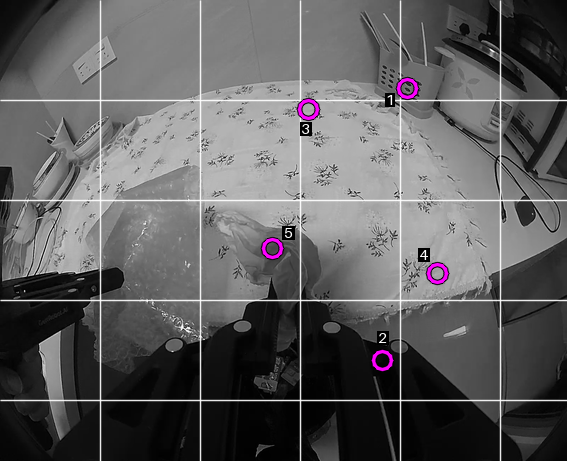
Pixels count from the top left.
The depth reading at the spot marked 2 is 6.4 cm.
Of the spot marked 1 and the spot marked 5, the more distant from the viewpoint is the spot marked 1.
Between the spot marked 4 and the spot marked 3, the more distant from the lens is the spot marked 3.
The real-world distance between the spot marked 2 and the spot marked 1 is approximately 52.9 cm.
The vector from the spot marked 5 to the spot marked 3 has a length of 39.8 cm.
